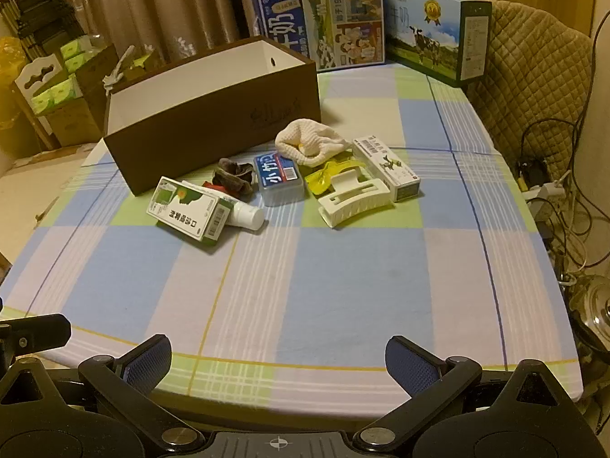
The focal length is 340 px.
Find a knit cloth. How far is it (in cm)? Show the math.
Position in the image: (309, 139)
Endpoints: (284, 128), (333, 157)
Size in pixels = sqrt((333 - 284)^2 + (157 - 128)^2) = 57 px
Actual size ≈ 7.8 cm
Depth = focal length * actual size / size in pixels = 340 * 7.8 / 57 = 46.5 cm
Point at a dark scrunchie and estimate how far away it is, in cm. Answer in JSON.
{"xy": [235, 175], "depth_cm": 43.3}
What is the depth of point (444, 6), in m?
0.471
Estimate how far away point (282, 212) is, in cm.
42.7
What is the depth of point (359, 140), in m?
0.467
